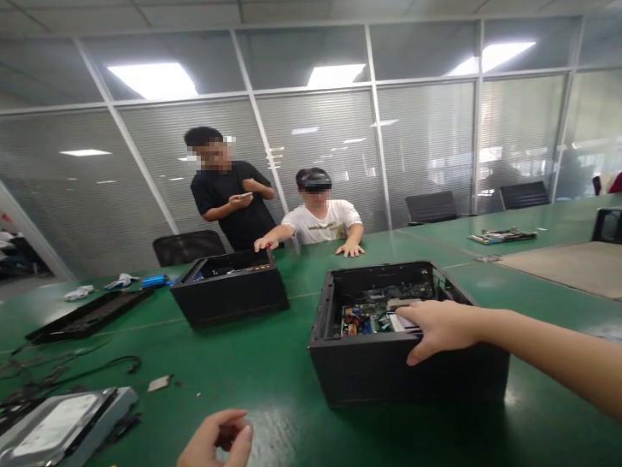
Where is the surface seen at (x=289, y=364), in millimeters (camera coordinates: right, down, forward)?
(-47, 372, 527)

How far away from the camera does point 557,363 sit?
0.693 feet

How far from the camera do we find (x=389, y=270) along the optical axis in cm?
66.9

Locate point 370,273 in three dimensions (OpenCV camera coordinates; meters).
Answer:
(0.157, 0.143, 0.679)

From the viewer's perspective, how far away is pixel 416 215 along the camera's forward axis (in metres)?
2.404

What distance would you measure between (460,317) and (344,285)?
1.401ft

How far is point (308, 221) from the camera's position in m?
1.697

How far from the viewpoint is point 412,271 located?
2.154 feet

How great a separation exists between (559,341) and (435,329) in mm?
118

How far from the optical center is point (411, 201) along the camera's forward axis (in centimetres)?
245.4

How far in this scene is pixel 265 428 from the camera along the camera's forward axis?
14.23 inches

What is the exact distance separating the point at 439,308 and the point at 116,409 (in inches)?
23.06

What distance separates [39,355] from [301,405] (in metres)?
0.811

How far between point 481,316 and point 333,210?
1473 mm

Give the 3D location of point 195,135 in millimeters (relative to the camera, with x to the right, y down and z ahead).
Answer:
(-612, -686, 1629)

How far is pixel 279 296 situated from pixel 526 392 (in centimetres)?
61.8

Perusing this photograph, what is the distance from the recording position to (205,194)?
182.3 cm

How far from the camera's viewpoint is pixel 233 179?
73.00 inches
